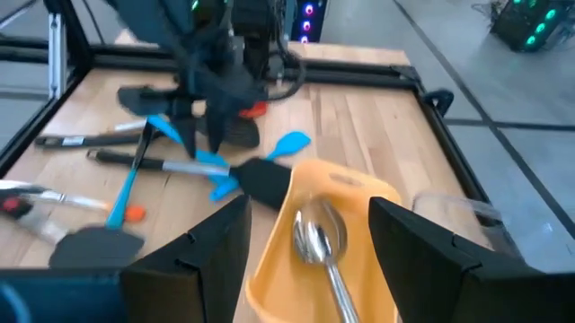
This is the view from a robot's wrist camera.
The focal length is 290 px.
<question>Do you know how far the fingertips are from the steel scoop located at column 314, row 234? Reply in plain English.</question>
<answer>Something like 264mm.</answer>
